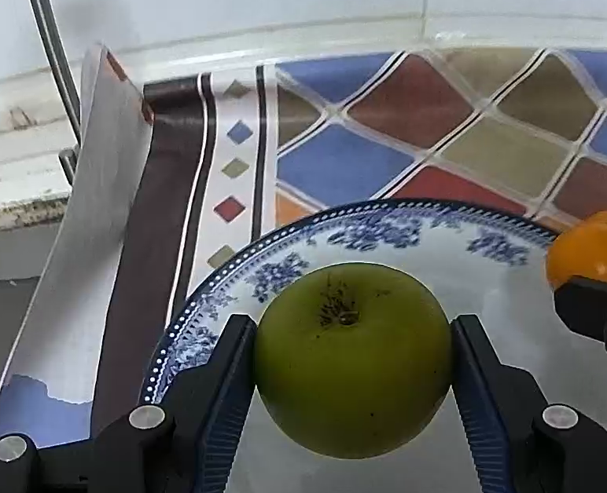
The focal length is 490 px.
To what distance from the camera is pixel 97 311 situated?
0.228 meters

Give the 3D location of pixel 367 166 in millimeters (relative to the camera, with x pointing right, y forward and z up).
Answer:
(39, 290, 49)

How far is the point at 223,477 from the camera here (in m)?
0.086

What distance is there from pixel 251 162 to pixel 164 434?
9.32 inches

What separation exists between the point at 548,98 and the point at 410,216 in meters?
0.179

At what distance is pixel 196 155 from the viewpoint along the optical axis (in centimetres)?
30.8

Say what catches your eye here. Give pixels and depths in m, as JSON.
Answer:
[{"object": "green apple", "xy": [355, 361], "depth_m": 0.098}]

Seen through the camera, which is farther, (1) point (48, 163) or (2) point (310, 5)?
(1) point (48, 163)

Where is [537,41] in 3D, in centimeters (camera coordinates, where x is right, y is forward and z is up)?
(17.5, 31.0, 15.4)

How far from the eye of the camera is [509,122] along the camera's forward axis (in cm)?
31.3

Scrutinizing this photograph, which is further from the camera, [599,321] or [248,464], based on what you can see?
[248,464]

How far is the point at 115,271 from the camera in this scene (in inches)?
9.73

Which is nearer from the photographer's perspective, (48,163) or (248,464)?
(248,464)

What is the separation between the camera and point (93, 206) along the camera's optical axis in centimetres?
23.0

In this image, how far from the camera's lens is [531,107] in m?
0.318

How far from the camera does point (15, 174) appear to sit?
32.1 centimetres

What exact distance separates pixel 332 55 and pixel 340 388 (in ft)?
0.856

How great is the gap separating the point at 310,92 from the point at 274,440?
0.734ft
